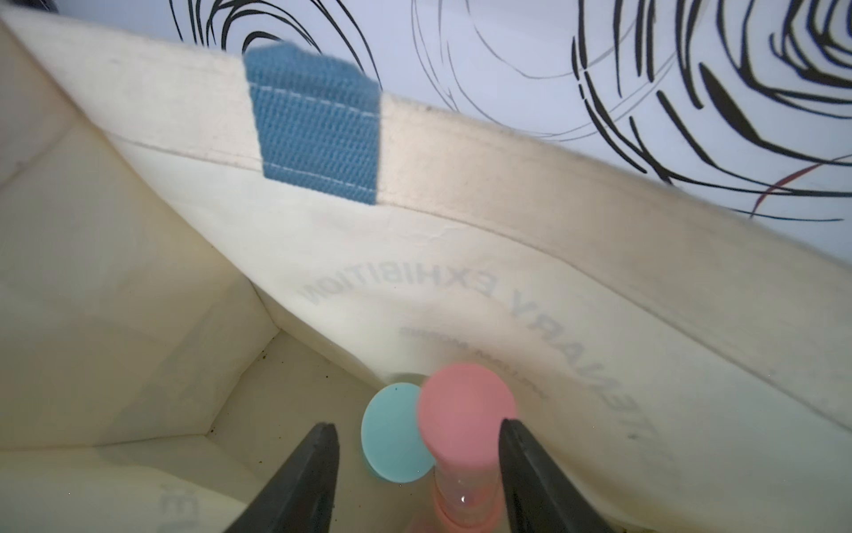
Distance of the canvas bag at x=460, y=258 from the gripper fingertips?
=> Around 6 cm to the canvas bag at x=460, y=258.
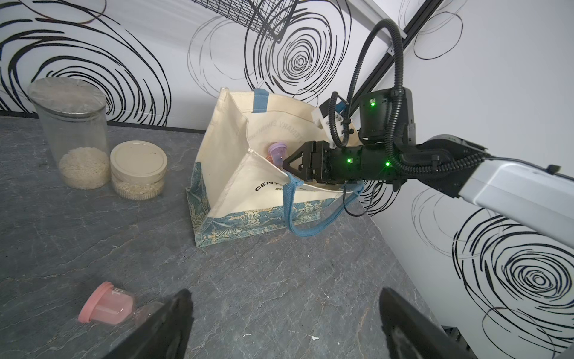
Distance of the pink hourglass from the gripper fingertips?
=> Around 28 cm to the pink hourglass.
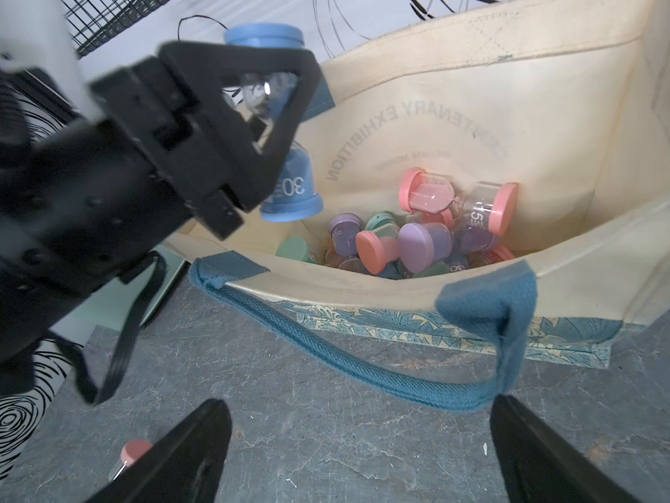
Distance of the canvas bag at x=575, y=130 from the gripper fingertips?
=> Around 21 cm to the canvas bag at x=575, y=130.
